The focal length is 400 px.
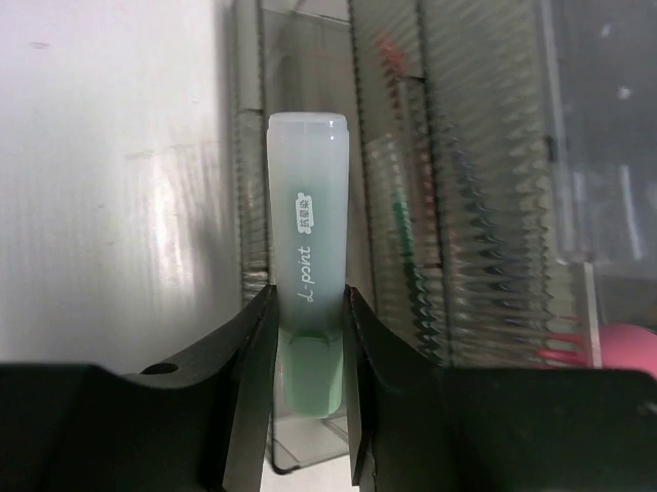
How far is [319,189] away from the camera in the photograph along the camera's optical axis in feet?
0.377

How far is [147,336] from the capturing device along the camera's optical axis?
19.8 cm

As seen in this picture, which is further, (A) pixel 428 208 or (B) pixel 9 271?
(B) pixel 9 271

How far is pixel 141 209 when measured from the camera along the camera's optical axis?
0.200 m

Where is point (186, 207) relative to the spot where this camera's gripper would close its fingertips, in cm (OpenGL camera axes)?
(-6.8, 4.0, -6.0)

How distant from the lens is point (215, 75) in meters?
0.220

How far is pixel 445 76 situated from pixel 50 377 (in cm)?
13.5

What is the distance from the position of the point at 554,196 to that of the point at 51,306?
0.670 feet

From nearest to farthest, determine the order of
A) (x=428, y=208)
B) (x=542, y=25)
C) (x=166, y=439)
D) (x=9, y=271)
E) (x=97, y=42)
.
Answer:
1. (x=166, y=439)
2. (x=542, y=25)
3. (x=428, y=208)
4. (x=9, y=271)
5. (x=97, y=42)

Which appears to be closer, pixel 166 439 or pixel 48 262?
pixel 166 439

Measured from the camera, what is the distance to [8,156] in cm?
17.9

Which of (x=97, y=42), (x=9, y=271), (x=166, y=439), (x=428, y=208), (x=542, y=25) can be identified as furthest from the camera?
(x=97, y=42)

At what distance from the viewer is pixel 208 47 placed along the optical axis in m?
0.219

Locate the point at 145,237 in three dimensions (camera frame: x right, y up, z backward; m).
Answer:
(-0.092, 0.007, -0.200)

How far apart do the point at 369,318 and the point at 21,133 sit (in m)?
0.182

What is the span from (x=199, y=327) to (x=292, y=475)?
0.099 meters

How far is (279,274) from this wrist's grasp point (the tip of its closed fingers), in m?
0.023

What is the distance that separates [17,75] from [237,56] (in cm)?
10.3

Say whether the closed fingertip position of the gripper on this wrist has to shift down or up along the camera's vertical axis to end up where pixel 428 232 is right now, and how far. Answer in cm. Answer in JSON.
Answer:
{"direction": "up", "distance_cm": 2.4}

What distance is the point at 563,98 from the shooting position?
0.320ft

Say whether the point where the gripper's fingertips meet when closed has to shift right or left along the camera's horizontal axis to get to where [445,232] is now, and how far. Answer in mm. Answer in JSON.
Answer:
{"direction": "right", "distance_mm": 46}

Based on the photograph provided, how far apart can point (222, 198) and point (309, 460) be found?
0.156 m

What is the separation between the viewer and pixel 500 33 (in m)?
0.110

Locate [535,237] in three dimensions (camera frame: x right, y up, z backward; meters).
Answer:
(0.054, 0.004, -0.105)

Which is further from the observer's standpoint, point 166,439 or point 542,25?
point 542,25

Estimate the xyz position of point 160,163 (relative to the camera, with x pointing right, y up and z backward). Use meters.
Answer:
(-0.086, 0.046, -0.205)

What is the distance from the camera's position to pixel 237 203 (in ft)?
0.717
